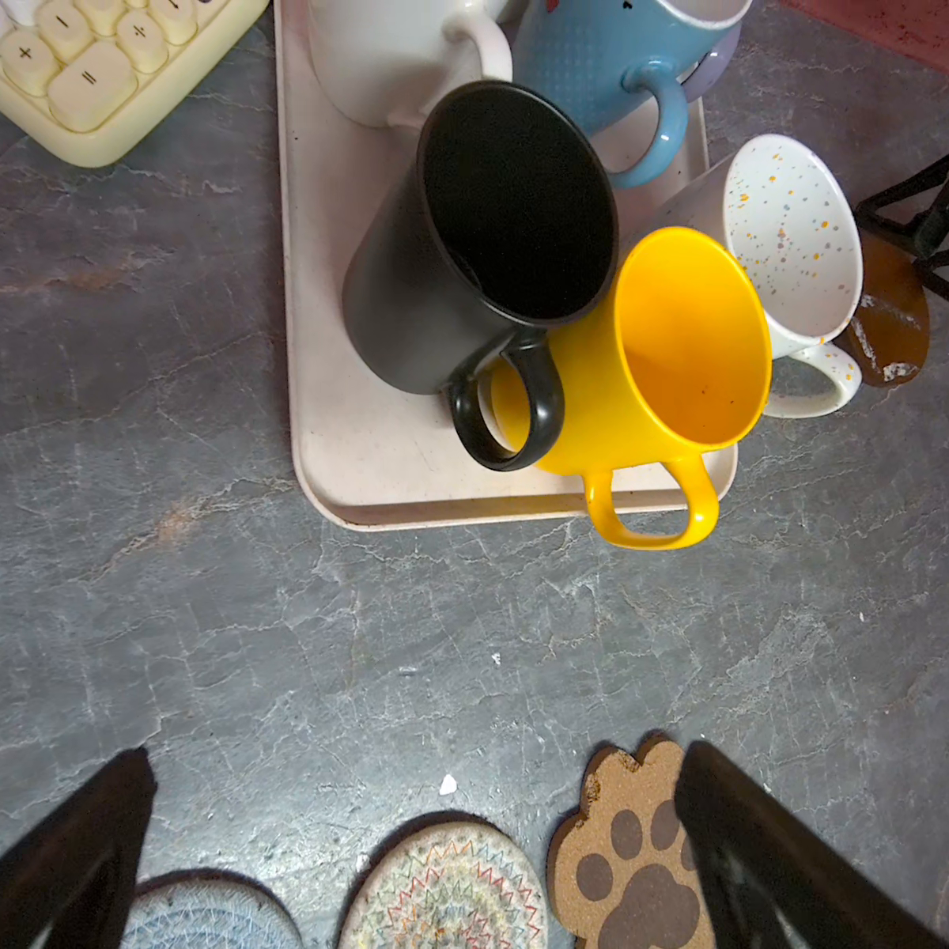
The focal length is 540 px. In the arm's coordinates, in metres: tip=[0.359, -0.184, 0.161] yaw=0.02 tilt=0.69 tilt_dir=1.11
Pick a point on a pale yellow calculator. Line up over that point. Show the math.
Pale yellow calculator: pixel (85, 70)
Going straight down, the gripper lands at: (284, 643)
Gap right in the picture ≈ -0.084 m
Gap up in the picture ≈ 0.209 m
Picture right, in the arm's axes = (cos(yaw), sin(yaw)) = (cos(0.02), sin(0.02)) = (1.000, 0.020)
Picture up, in the arm's axes = (-sin(yaw), cos(yaw)) = (-0.020, 1.000)
Move = gap right × picture right + gap up × picture up = -0.084 × (1.000, 0.020) + 0.209 × (-0.020, 1.000) = (-0.088, 0.207) m
Target = tip + move = (0.359, -0.184) + (-0.088, 0.207) = (0.271, 0.023) m
Distance to move = √((-0.088)² + 0.207²) = 0.225 m
Lined up before moving (within 0.02 m)? 0.225 ≥ 0.02, so no
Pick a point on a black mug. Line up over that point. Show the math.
Black mug: pixel (433, 294)
Going straight down, the gripper lands at: (284, 643)
Gap right in the picture ≈ 0.035 m
Gap up in the picture ≈ 0.117 m
Picture right, in the arm's axes = (cos(yaw), sin(yaw)) = (cos(0.02), sin(0.02)) = (1.000, 0.020)
Picture up, in the arm's axes = (-sin(yaw), cos(yaw)) = (-0.020, 1.000)
Move = gap right × picture right + gap up × picture up = 0.035 × (1.000, 0.020) + 0.117 × (-0.020, 1.000) = (0.033, 0.118) m
Target = tip + move = (0.359, -0.184) + (0.033, 0.118) = (0.392, -0.066) m
Distance to move = √(0.033² + 0.118²) = 0.123 m
Lined up before moving (within 0.02 m)? 0.123 ≥ 0.02, so no
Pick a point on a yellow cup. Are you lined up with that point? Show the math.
Yellow cup: pixel (666, 361)
Going straight down, the gripper lands at: (284, 643)
Gap right in the picture ≈ 0.168 m
Gap up in the picture ≈ 0.120 m
Picture right, in the arm's axes = (cos(yaw), sin(yaw)) = (cos(0.02), sin(0.02)) = (1.000, 0.020)
Picture up, in the arm's axes = (-sin(yaw), cos(yaw)) = (-0.020, 1.000)
Move = gap right × picture right + gap up × picture up = 0.168 × (1.000, 0.020) + 0.120 × (-0.020, 1.000) = (0.166, 0.123) m
Target = tip + move = (0.359, -0.184) + (0.166, 0.123) = (0.525, -0.061) m
Distance to move = √(0.166² + 0.123²) = 0.207 m
Lined up (within 0.02 m)? 0.207 ≥ 0.02, so no
